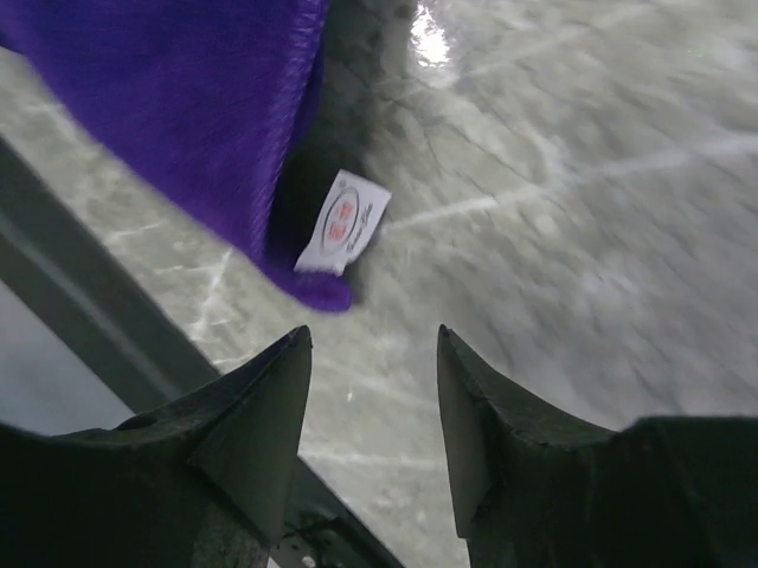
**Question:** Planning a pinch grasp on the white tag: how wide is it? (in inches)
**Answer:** 0.8

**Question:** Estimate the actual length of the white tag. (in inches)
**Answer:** 1.5

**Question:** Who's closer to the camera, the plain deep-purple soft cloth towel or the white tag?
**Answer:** plain deep-purple soft cloth towel

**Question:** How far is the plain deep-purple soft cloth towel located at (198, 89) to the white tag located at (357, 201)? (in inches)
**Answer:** 2.5

